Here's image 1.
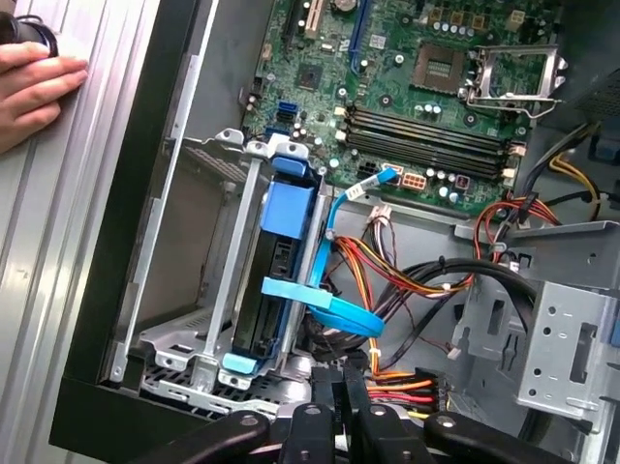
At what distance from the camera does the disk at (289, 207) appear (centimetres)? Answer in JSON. {"estimate_cm": 19.9}
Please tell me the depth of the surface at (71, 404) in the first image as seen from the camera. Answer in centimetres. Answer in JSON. {"estimate_cm": 18.7}
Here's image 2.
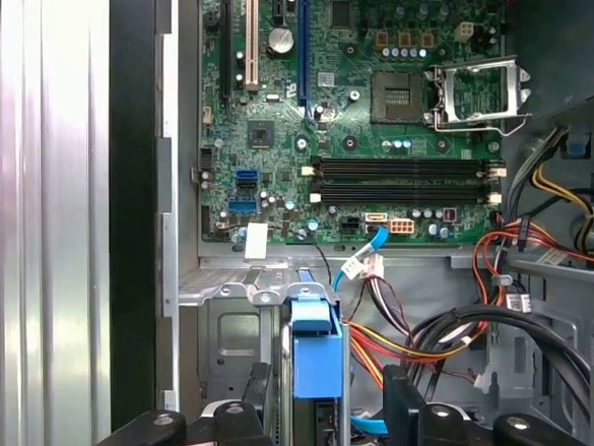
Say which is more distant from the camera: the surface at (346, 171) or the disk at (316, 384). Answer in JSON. {"estimate": "surface at (346, 171)"}
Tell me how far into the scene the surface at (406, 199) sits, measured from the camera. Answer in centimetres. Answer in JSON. {"estimate_cm": 32.2}
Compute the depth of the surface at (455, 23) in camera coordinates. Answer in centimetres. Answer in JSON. {"estimate_cm": 32.6}
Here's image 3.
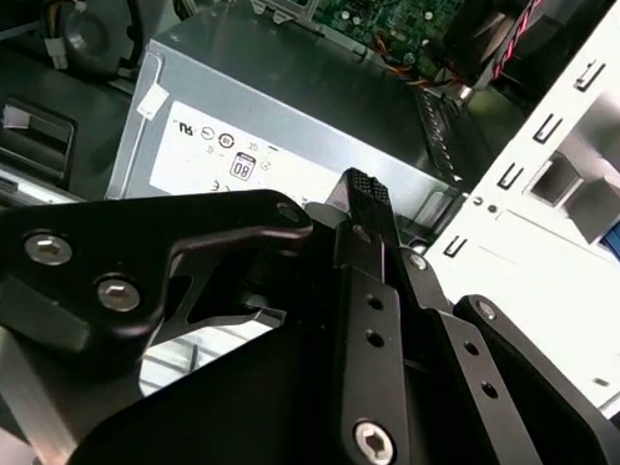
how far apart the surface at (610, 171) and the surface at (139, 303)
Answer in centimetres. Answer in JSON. {"estimate_cm": 38.1}
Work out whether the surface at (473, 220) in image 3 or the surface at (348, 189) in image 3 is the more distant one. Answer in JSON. {"estimate": "surface at (473, 220) in image 3"}
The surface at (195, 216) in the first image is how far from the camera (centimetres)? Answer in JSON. {"estimate_cm": 30.2}
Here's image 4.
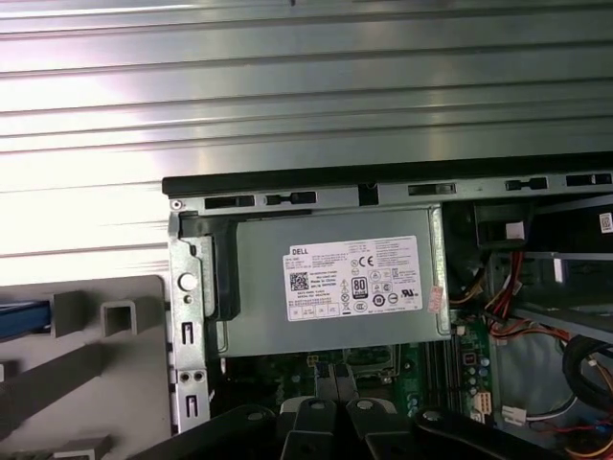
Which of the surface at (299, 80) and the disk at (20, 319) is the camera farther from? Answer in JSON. {"estimate": "surface at (299, 80)"}
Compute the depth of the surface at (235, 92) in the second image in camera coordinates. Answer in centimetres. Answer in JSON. {"estimate_cm": 32.2}
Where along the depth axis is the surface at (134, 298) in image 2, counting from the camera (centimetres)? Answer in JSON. {"estimate_cm": 16.5}
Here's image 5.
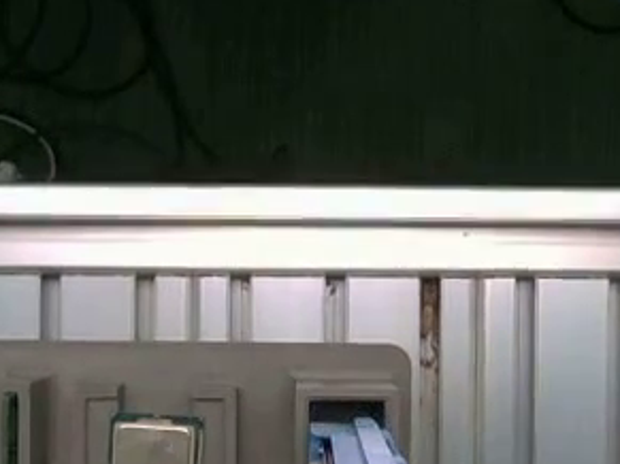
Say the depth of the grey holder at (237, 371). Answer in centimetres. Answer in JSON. {"estimate_cm": 34.1}
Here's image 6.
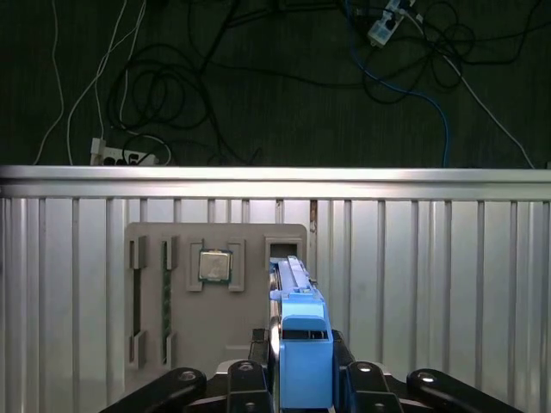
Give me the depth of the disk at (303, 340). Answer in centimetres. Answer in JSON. {"estimate_cm": 13.0}
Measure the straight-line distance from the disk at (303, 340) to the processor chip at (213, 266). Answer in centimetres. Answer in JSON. {"estimate_cm": 26.1}
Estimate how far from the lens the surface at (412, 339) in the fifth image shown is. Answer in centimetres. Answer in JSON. {"estimate_cm": 35.3}
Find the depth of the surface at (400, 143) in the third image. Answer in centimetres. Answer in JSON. {"estimate_cm": 22.1}
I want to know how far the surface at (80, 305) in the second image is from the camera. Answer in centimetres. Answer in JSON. {"estimate_cm": 33.6}
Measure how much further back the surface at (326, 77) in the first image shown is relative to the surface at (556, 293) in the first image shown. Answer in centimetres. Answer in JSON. {"estimate_cm": 16.3}
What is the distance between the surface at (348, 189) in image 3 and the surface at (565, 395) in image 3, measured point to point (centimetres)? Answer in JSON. {"estimate_cm": 8.0}
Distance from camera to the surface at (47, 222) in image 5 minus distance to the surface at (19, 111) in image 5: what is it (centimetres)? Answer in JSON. {"estimate_cm": -85.8}
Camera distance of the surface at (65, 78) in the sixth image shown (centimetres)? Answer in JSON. {"estimate_cm": 123.7}
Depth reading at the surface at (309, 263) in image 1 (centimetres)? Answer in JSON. {"estimate_cm": 20.8}
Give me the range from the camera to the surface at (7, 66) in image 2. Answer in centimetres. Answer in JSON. {"estimate_cm": 33.4}
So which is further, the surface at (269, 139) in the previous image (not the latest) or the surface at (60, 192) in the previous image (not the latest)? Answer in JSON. {"estimate": "surface at (269, 139) in the previous image (not the latest)"}
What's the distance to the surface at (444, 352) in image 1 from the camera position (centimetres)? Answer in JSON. {"estimate_cm": 33.8}
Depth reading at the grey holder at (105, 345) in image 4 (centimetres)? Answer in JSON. {"estimate_cm": 36.0}
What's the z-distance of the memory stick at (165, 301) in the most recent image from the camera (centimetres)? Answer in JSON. {"estimate_cm": 37.5}
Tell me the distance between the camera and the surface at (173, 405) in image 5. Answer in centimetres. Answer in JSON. {"estimate_cm": 33.7}
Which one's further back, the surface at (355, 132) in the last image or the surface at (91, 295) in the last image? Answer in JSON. {"estimate": "surface at (355, 132) in the last image"}
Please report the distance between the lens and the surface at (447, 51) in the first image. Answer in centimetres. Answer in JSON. {"estimate_cm": 33.3}
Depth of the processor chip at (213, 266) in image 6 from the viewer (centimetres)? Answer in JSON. {"estimate_cm": 37.9}
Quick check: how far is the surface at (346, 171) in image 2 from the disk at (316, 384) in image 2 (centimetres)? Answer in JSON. {"estimate_cm": 18.8}
